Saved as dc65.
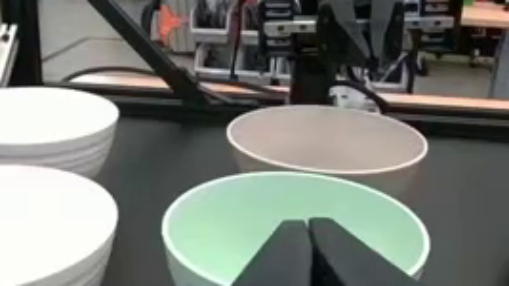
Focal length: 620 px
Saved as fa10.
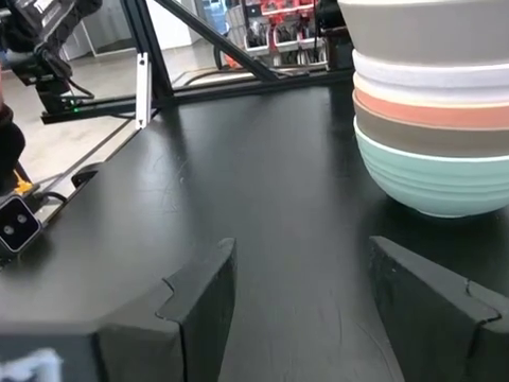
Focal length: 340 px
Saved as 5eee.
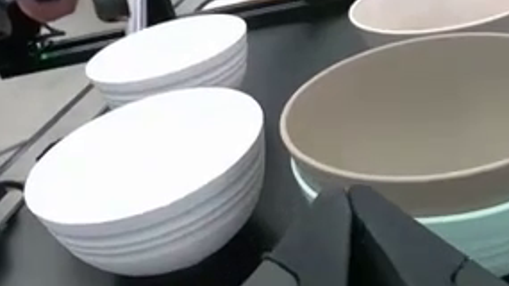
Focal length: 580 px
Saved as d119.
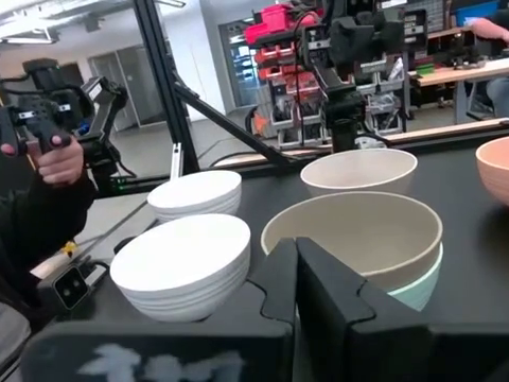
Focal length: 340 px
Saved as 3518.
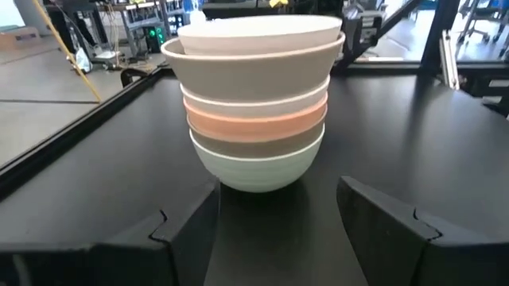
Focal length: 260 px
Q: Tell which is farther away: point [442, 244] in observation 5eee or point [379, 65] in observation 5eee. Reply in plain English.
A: Looking at point [442, 244] in observation 5eee and point [379, 65] in observation 5eee, the one further back is point [379, 65] in observation 5eee.
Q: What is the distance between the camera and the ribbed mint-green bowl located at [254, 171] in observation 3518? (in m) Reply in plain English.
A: Relative to the camera, the ribbed mint-green bowl located at [254, 171] in observation 3518 sits at a depth of 0.242 meters.
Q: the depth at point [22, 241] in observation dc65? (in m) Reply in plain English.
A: The estimated depth of point [22, 241] in observation dc65 from the camera is 0.401 meters.
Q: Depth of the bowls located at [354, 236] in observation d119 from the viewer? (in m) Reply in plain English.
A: From the lens, the bowls located at [354, 236] in observation d119 is about 0.296 meters away.
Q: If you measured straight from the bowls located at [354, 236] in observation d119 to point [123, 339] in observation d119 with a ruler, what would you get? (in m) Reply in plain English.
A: From the bowls located at [354, 236] in observation d119 to point [123, 339] in observation d119 it is 0.280 meters.
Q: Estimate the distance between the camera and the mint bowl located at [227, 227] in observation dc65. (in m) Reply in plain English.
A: Seen from the camera, the mint bowl located at [227, 227] in observation dc65 lies at a depth of 0.393 meters.
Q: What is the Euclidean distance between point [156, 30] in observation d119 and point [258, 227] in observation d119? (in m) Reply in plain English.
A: The segment joining point [156, 30] in observation d119 and point [258, 227] in observation d119 has a length of 0.493 meters.
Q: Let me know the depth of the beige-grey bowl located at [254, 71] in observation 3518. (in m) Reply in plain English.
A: The distance between the camera and the beige-grey bowl located at [254, 71] in observation 3518 comes out to 0.187 meters.
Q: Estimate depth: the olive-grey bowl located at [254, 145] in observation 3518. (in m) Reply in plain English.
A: The picture puts the olive-grey bowl located at [254, 145] in observation 3518 at a depth of 0.226 meters.
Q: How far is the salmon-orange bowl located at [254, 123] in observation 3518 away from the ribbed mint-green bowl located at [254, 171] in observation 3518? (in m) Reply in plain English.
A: The distance of the salmon-orange bowl located at [254, 123] in observation 3518 from the ribbed mint-green bowl located at [254, 171] in observation 3518 is about 0.051 meters.
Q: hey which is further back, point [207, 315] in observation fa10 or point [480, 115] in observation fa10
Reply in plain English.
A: Of point [207, 315] in observation fa10 and point [480, 115] in observation fa10, the more remote from the camera is point [480, 115] in observation fa10.
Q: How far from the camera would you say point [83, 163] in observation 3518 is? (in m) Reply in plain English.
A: The picture puts point [83, 163] in observation 3518 at a depth of 0.379 meters.
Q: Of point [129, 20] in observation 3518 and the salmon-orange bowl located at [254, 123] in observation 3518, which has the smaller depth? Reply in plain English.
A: Looking at point [129, 20] in observation 3518 and the salmon-orange bowl located at [254, 123] in observation 3518, what sits nearer the lens is the salmon-orange bowl located at [254, 123] in observation 3518.
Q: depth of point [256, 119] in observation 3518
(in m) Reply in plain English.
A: Judging by eye, point [256, 119] in observation 3518 is 0.214 meters from the camera.
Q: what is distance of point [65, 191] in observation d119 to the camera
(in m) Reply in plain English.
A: The camera sees point [65, 191] in observation d119 at a depth of 0.496 meters.
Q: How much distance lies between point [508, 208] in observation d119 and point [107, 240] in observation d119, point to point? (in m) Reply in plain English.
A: distance from point [508, 208] in observation d119 to point [107, 240] in observation d119 is roughly 0.505 meters
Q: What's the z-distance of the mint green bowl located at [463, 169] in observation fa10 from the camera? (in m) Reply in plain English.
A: The camera is separated from the mint green bowl located at [463, 169] in observation fa10 by 0.208 meters.
